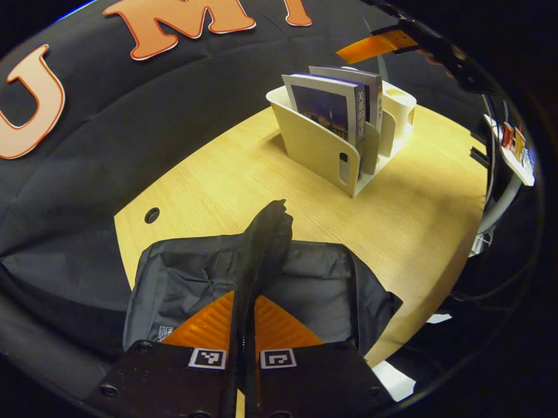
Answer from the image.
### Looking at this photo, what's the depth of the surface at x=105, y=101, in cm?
The depth of the surface at x=105, y=101 is 28.5 centimetres.

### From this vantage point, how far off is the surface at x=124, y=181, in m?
Relative to the camera, the surface at x=124, y=181 sits at a depth of 0.491 metres.

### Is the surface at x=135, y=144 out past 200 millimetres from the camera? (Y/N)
Y

